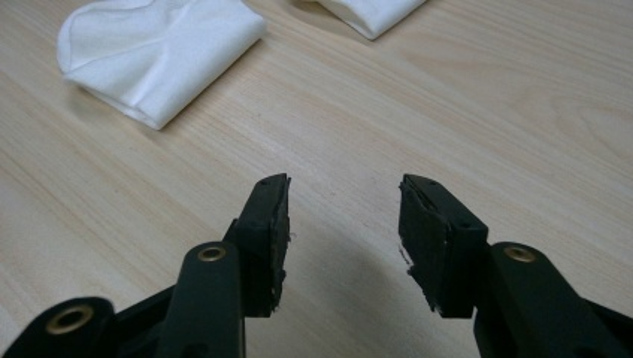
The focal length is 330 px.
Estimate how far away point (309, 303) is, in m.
0.12
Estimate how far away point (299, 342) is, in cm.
11.0
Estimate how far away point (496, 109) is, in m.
0.16
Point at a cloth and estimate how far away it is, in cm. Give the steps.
Location: (145, 49)
Endpoints: (60, 64), (230, 64)
Span in pixels = 230 - 60 = 170 px
Real span ≈ 8.7 cm
Depth = focal length × real span / span in pixels = 330 × 8.7 / 170 = 16.9 cm
